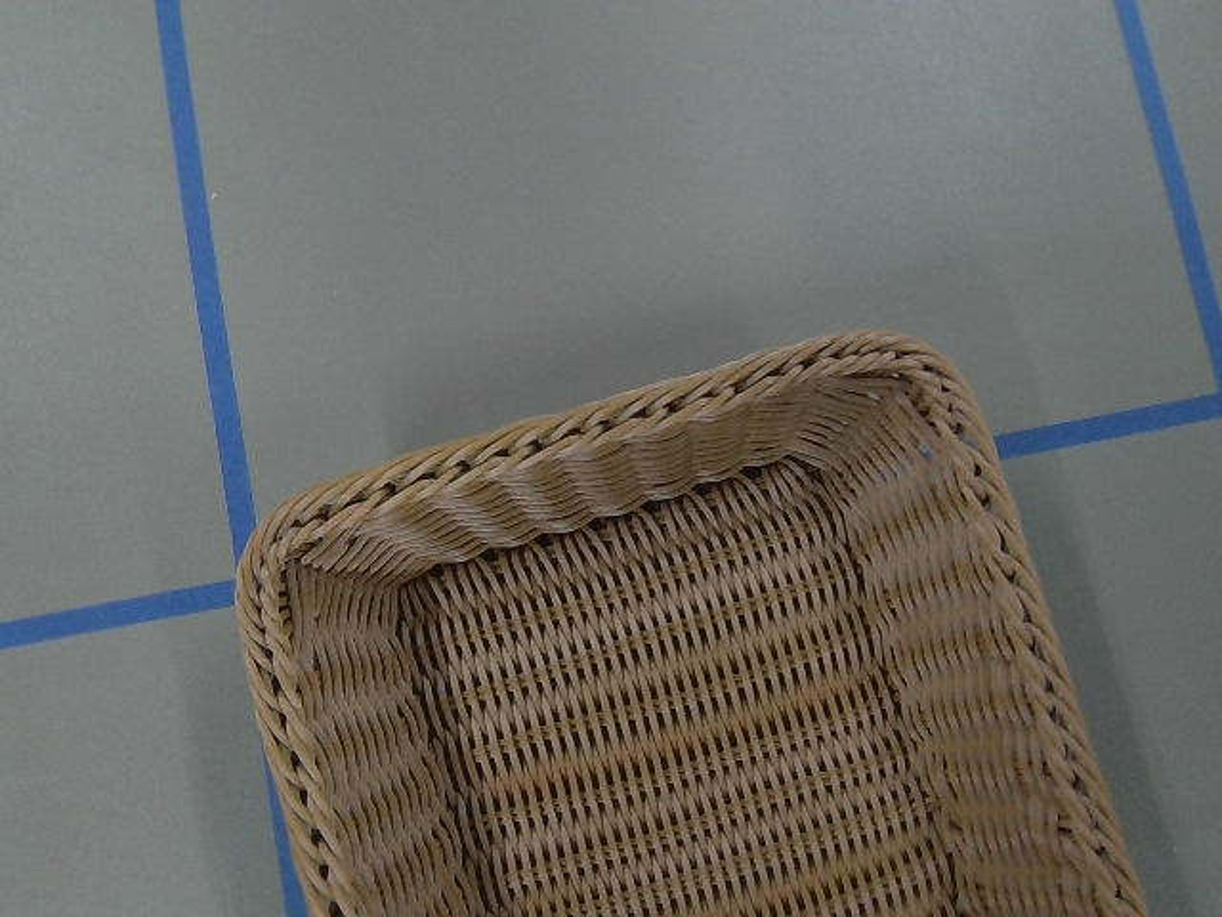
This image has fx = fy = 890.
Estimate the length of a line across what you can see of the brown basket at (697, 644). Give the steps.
Real span ≈ 24.6 cm
Opposite edges: (287, 808), (1044, 608)
Span in pixels = sqrt((1044 - 287)^2 + (808 - 608)^2) = 783 px
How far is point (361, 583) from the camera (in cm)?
31.7
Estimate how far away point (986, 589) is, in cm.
29.0
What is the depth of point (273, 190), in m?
0.365
